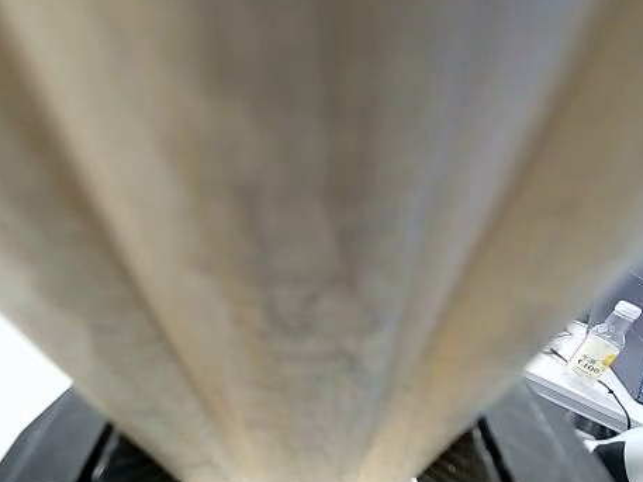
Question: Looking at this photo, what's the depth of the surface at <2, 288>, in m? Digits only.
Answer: 0.041

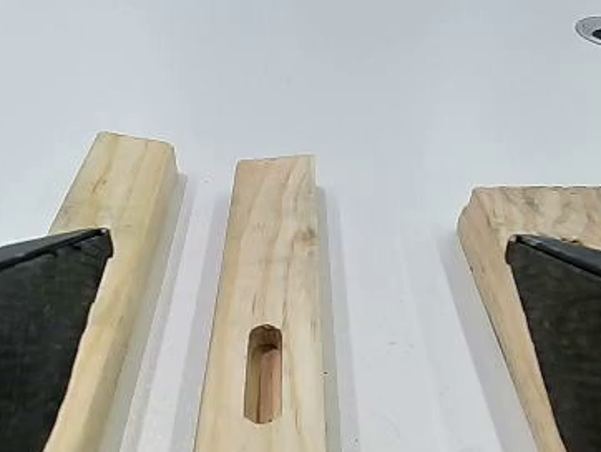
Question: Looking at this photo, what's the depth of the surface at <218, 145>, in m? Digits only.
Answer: 0.269

